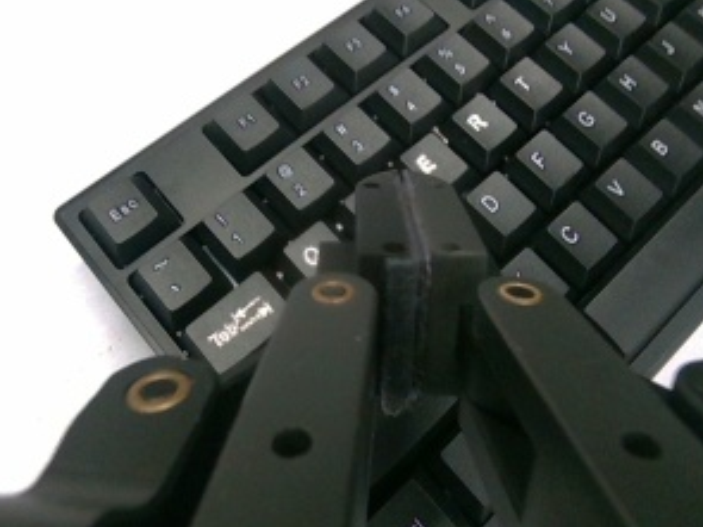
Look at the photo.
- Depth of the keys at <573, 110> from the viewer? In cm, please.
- 13.7 centimeters.
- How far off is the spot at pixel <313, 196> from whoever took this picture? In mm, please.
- 127 millimeters.
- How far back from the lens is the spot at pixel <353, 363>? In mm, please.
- 65 millimeters.
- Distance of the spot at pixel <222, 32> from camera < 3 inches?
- No.
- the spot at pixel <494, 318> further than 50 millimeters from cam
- Yes.
